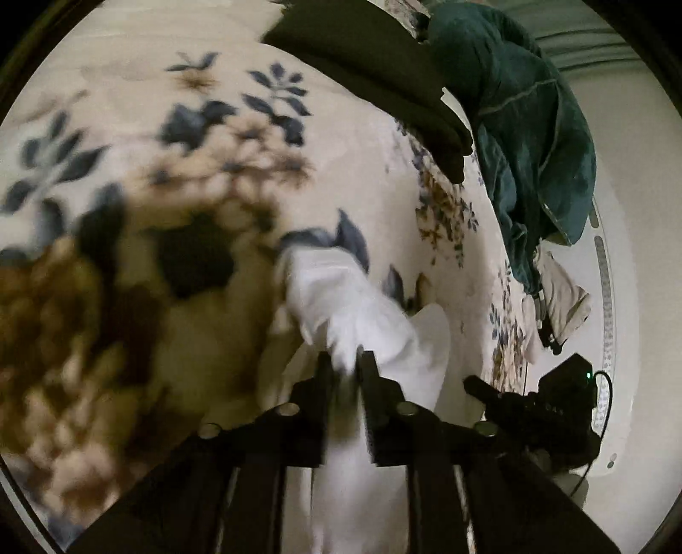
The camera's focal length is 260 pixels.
From the camera, how far is the white garment at 350,298? Report lengths in metres.
0.144

camera to point 258,129 distance pls
Report lengths in metres.
0.136

So how far away from us is point 234,169 in this picture? Report lengths in metres.
0.125

